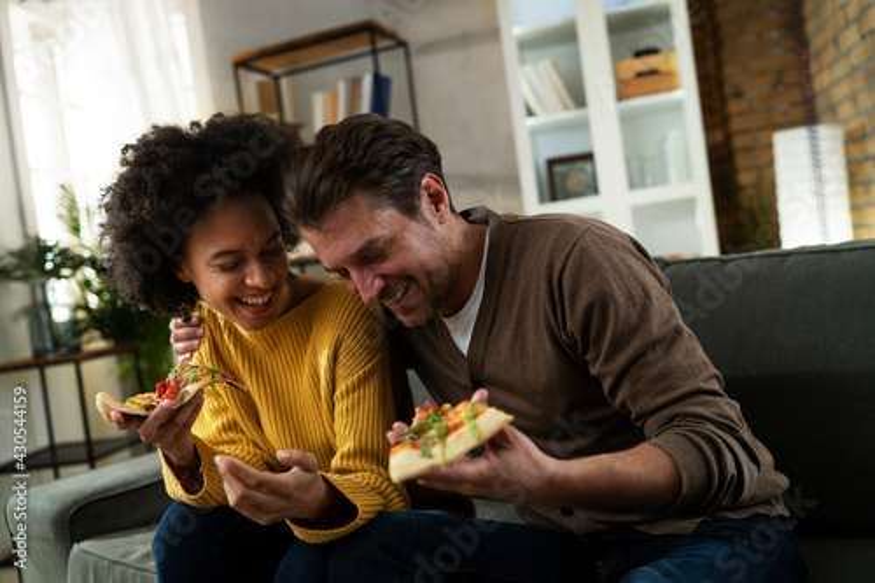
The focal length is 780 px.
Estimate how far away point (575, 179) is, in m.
3.582
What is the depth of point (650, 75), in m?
3.449
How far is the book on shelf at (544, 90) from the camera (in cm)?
357.0
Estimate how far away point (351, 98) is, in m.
3.779
